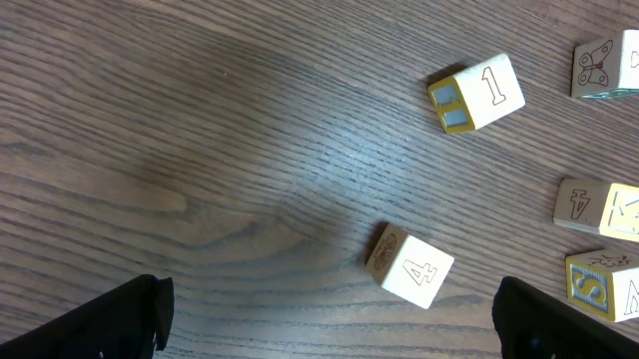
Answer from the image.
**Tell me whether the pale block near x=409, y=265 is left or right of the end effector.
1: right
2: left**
1: right

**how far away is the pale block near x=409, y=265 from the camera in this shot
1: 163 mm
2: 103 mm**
1: 163 mm

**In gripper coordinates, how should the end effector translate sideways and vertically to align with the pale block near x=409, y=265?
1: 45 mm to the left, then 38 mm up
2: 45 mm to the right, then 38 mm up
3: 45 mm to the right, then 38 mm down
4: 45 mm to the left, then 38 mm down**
3: 45 mm to the right, then 38 mm down

